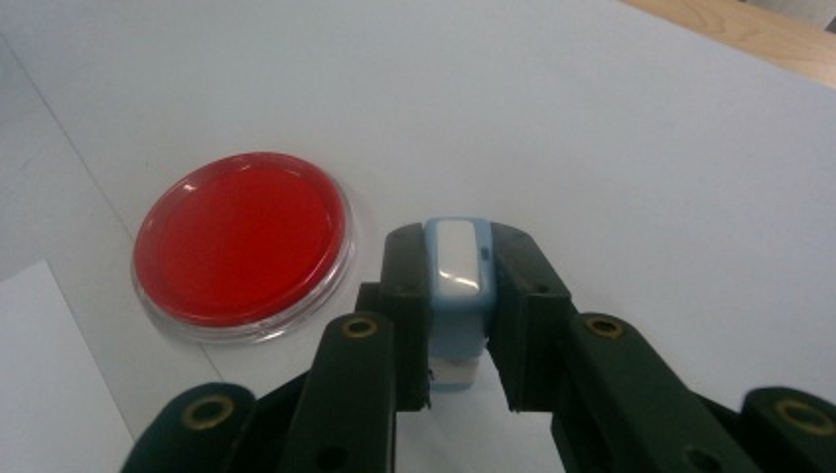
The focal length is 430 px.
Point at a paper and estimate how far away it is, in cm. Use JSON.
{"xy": [66, 434], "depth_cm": 13.3}
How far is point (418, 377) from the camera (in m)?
0.078
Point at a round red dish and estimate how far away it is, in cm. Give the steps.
Pixel: (241, 251)
Endpoints: (135, 253), (349, 239)
Size in pixels = √((349 - 135)² + (253 - 239)²) = 214 px
True size ≈ 7.8 cm
Depth = focal length · true size / size in pixels = 430 · 7.8 / 214 = 15.7 cm
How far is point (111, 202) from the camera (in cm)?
18.6
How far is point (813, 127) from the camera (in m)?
0.201
